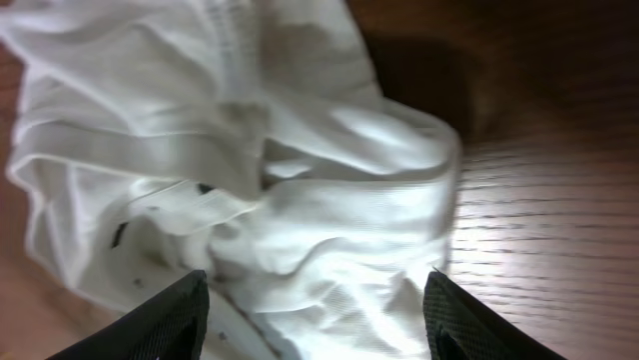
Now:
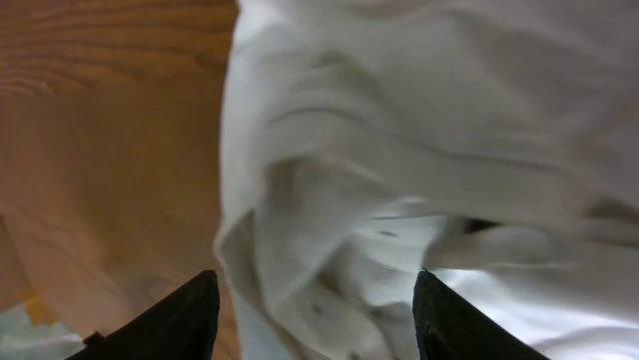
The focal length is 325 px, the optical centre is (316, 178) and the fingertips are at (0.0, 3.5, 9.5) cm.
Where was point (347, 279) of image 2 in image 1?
[167, 251]
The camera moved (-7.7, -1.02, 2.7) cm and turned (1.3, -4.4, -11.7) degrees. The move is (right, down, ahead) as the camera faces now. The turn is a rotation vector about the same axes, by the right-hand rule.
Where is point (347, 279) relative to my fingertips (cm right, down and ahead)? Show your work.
In image 1: (167, 251)
Lens distortion: small
With the camera's turn undone = (167, 251) rotated by (-1.3, 4.4, 11.7) degrees = (184, 228)
Disparity in x = 184 - 347 = -163 px
Pixels from centre = 184 - 316 = -132 px
Depth = (focal length * move right - pixels from centre * move ahead) / disparity = (325 * (-7.7) - (-132) * 2.7) / (-163) = (-2502.5 - (-356.4)) / (-163) = -2146.1 / (-163) = 13.2 cm
Right of the camera = (x - centre x) * depth / focal length = (347 - 316) * 13.2 / 325 = 1.3 cm
Down from the camera = (y - centre y) * depth / focal length = (279 - 178) * 13.2 / 325 = 4.1 cm
From the fingertips = (right, down, depth) - fingertips = (1.3, 4.1, 13.2) - (0.0, 3.5, 9.5) = (1.3, 0.6, 3.7) cm
Between the fingers? no
